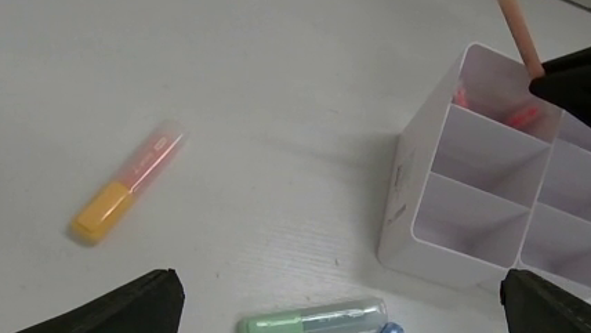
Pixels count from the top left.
(1) Which half of a non-mirrored copy of this photo contains the part of the white organizer at x=489, y=199, right or left?
Solution: right
(2) To slide the white organizer at x=489, y=199 toward the centre of the photo, which side of it should you push on, left or right?
Solution: right
